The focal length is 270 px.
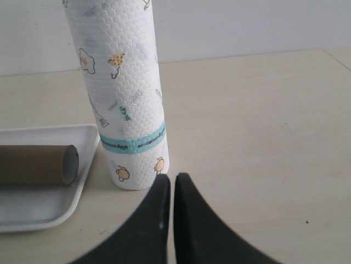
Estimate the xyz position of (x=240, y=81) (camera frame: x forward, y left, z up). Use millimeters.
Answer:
(567, -139, 81)

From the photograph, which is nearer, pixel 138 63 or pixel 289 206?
pixel 138 63

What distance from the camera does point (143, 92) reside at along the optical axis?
0.915 ft

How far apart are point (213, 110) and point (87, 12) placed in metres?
0.304

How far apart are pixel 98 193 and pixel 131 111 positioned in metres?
0.134

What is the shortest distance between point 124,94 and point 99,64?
3.7 centimetres

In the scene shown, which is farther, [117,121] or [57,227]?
[57,227]

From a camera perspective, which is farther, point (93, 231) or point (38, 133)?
point (38, 133)

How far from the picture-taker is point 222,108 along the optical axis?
0.489m

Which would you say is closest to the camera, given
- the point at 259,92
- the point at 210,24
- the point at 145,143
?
the point at 145,143

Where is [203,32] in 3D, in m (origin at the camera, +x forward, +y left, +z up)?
(0.638, -0.068, 0.207)

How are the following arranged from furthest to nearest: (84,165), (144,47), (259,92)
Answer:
1. (259,92)
2. (84,165)
3. (144,47)

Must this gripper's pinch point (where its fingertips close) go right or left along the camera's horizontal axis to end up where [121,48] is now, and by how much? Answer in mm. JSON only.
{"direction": "left", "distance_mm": 48}

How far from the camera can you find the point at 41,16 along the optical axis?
607 mm

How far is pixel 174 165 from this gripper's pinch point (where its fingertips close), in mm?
262

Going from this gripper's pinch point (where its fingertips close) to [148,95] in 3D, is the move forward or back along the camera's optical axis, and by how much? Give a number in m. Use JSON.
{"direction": "forward", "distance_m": 0.164}

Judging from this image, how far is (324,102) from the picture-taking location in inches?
18.76

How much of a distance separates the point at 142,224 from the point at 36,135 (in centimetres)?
44.5

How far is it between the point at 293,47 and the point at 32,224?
0.644 meters

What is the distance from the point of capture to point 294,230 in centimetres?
28.7

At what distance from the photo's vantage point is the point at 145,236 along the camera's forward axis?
7.0 cm

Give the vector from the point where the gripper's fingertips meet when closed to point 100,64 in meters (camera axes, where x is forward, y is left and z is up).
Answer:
(0.133, 0.069, 0.084)

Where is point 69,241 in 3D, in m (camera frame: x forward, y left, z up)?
(0.298, 0.116, -0.132)

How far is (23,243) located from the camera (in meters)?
0.301

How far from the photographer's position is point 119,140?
303 mm

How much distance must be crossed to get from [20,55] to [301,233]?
686mm

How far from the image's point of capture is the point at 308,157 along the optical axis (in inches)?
14.64
